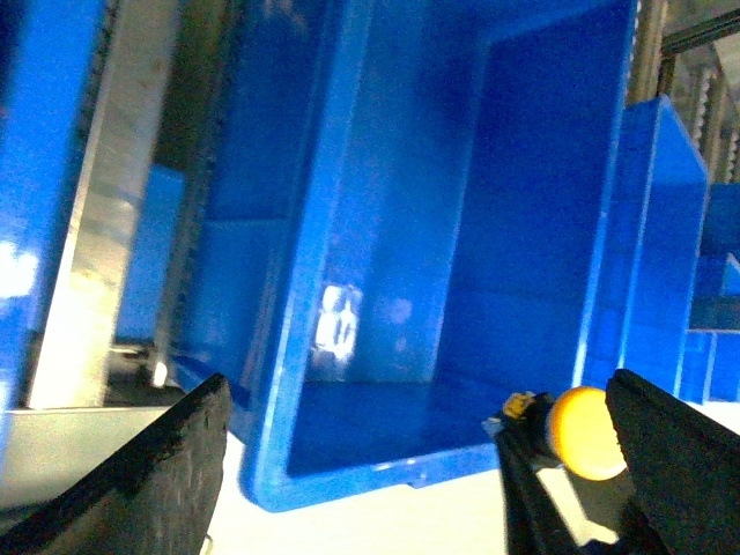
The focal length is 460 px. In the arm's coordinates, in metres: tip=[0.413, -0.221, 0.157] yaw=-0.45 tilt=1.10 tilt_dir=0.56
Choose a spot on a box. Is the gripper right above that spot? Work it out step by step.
Box: pixel (347, 289)
Where the gripper would land: (66, 412)
Offset right in the picture ≈ 0.225 m
Offset up in the picture ≈ 0.133 m
Picture right, in the arm's axes = (cos(yaw), sin(yaw)) = (cos(-0.45), sin(-0.45)) = (0.900, -0.435)
Picture up, in the arm's axes = (-sin(yaw), cos(yaw)) = (0.435, 0.900)
Move = offset right · picture right + offset up · picture up = 0.225 · (0.900, -0.435) + 0.133 · (0.435, 0.900) = (0.260, 0.022) m
New position = tip + move = (0.413, -0.221) + (0.260, 0.022) = (0.673, -0.199) m
Distance to move = √(0.260² + 0.022²) = 0.261 m
Lined up (within 0.02 m)? 0.261 ≥ 0.02, so no
